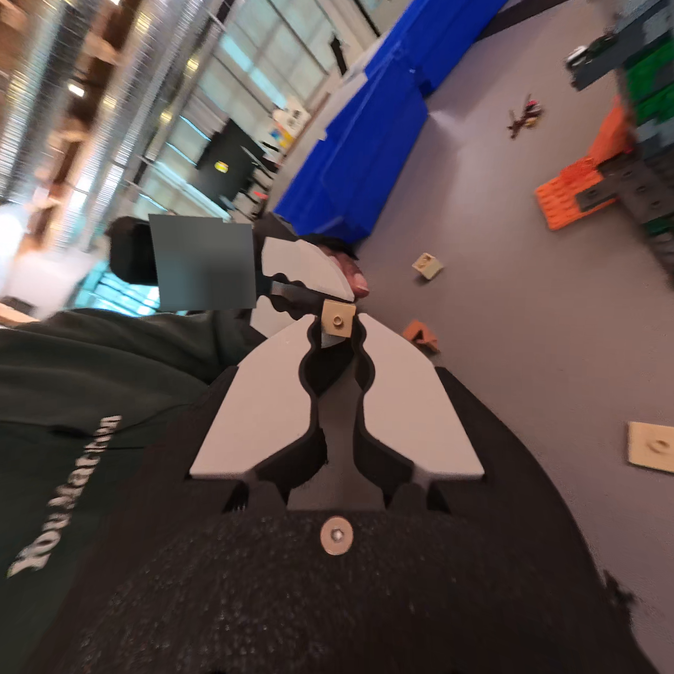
From the camera's viewpoint, the farther of the spot at pixel <478, 85> and the spot at pixel <603, 412> is the spot at pixel <478, 85>.
The camera is separated from the spot at pixel <54, 101> by 2670 millimeters.
The spot at pixel <532, 337> has a depth from the camera of 161 millimeters.
The distance between the camera and the spot at pixel <626, 253> comes out to 148 millimeters.
